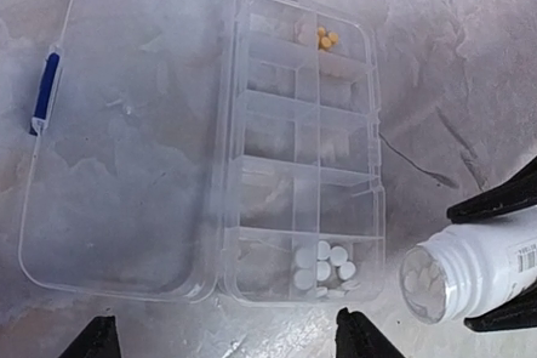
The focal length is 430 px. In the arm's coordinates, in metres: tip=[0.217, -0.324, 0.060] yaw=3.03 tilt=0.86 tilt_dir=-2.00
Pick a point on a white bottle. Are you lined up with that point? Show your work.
White bottle: pixel (483, 262)
Going straight down, the gripper lands at: (175, 315)
Offset right in the image ~ 0.074 m
Offset up in the image ~ 0.011 m
Image right, in the arm's axes = (cos(yaw), sin(yaw)) = (cos(3.03), sin(3.03)) = (-0.994, 0.111)
Image up, in the arm's axes = (-sin(yaw), cos(yaw)) = (-0.111, -0.994)
Move = offset right * image right + offset up * image up = 0.074 * (-0.994, 0.111) + 0.011 * (-0.111, -0.994) = (-0.075, -0.003) m
Target = tip + move = (0.217, -0.324) + (-0.075, -0.003) = (0.142, -0.327) m
Length of the move = sqrt((-0.075)**2 + (-0.003)**2) = 0.075 m
Lined up (within 0.02 m)? 0.075 >= 0.02, so no
